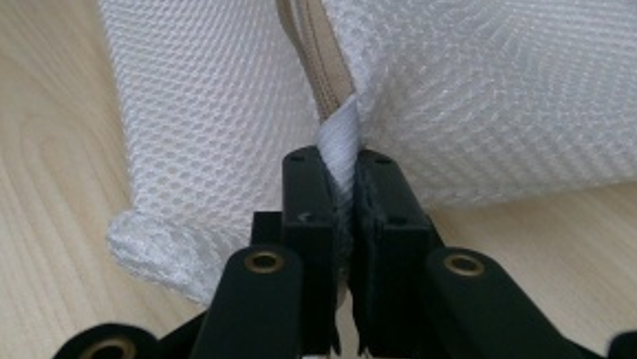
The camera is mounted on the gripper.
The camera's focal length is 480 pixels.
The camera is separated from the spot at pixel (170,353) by 62 mm.
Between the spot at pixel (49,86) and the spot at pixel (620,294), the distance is 205 mm.
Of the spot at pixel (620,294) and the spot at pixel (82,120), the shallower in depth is the spot at pixel (620,294).
